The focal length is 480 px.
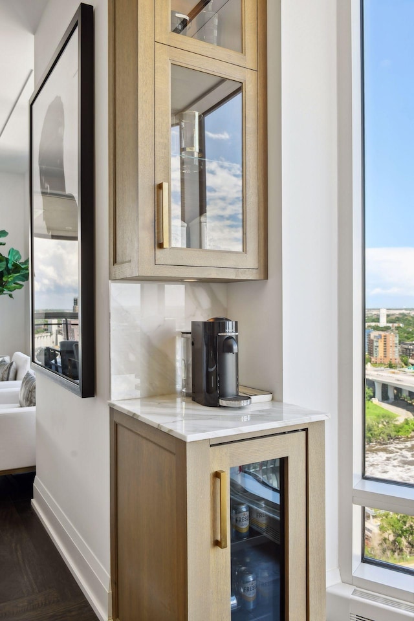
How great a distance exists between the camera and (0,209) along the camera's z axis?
6.62 meters

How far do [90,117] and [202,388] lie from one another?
1233mm

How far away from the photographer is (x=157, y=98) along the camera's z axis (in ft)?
5.00

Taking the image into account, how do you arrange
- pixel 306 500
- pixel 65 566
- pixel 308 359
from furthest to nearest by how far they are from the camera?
pixel 65 566, pixel 308 359, pixel 306 500

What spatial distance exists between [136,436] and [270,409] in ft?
1.48

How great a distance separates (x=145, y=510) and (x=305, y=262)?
3.34 ft

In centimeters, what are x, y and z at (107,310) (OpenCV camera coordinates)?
(-39, 0, 184)

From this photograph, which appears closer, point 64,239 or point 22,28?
point 64,239

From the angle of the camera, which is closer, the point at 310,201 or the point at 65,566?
the point at 310,201

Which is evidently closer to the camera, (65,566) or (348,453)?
(348,453)

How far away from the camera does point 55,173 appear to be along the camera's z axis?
7.96 feet

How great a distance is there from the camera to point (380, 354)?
5.98 ft

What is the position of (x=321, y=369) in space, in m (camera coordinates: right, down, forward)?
(0.43, 0.22, 1.81)

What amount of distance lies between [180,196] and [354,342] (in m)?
0.87

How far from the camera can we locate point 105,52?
1.87 meters

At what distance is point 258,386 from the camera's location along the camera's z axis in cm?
181

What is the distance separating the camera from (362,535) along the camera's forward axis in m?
1.84

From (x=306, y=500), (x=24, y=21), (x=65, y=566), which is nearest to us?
(x=306, y=500)

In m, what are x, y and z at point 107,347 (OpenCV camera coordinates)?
(-0.38, 0.14, 1.82)

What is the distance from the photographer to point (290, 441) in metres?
1.46

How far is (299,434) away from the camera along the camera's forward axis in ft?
4.88

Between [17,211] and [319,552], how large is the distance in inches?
253

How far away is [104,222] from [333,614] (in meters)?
1.72
